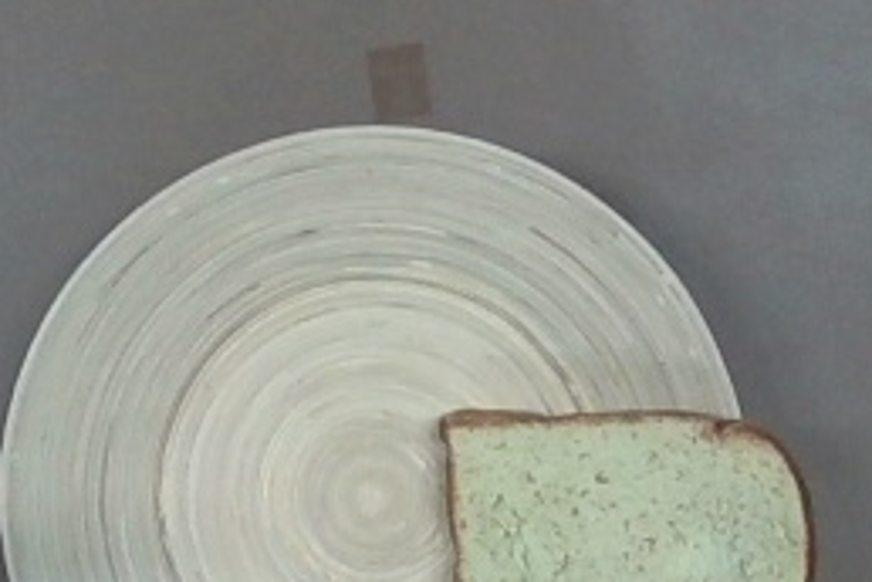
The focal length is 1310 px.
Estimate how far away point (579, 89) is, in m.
0.542
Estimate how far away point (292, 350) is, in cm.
54.4
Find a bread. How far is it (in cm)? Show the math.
Location: (630, 546)
Opposite edges: (455, 551), (814, 557)
Size in the image = √((814 - 455)² + (557 - 551)²) = 359 px
Real size ≈ 14.0 cm
Depth = focal length · real size / size in the image = 1310 · 14.0 / 359 = 51.1 cm
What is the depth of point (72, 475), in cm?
53.6
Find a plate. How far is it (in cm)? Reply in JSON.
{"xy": [241, 377], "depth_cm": 54.6}
